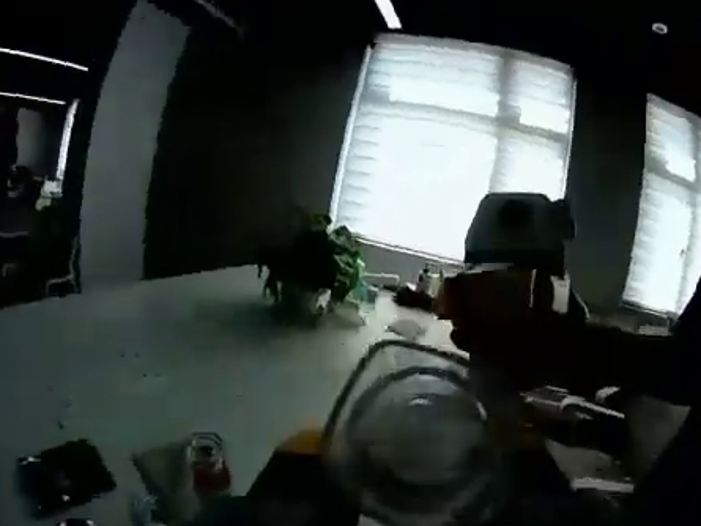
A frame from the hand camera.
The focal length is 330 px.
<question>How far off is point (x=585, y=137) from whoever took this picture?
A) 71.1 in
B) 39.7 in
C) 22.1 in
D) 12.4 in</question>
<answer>A</answer>
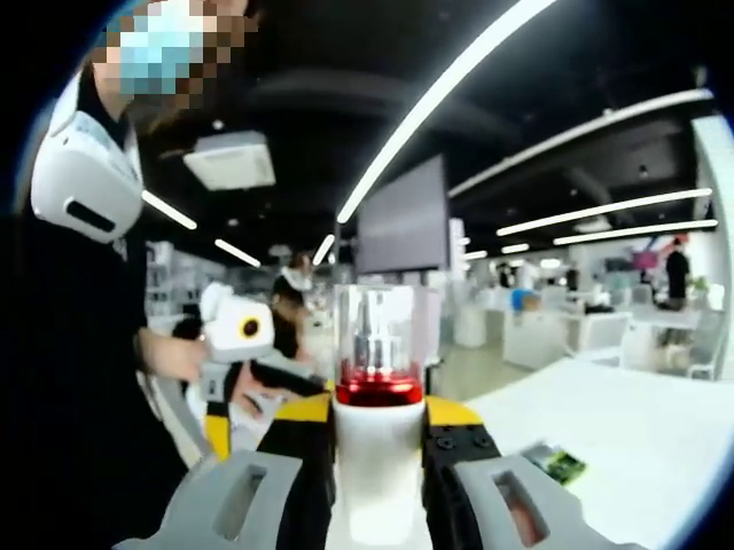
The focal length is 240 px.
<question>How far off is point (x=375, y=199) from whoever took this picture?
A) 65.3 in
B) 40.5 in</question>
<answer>B</answer>
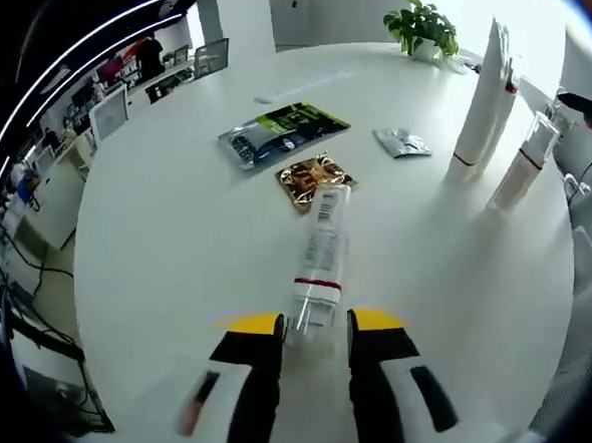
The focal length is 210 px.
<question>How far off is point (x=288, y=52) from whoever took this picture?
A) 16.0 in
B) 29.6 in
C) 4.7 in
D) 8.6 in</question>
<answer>B</answer>
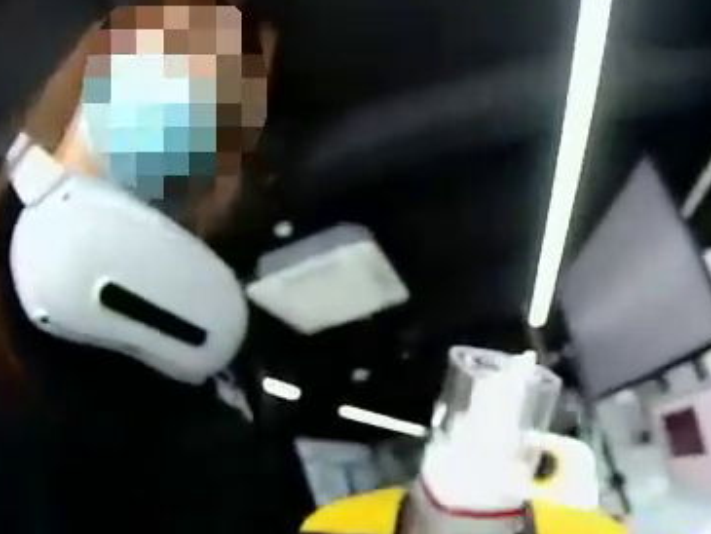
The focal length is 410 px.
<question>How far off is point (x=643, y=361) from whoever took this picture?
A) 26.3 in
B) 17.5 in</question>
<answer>A</answer>
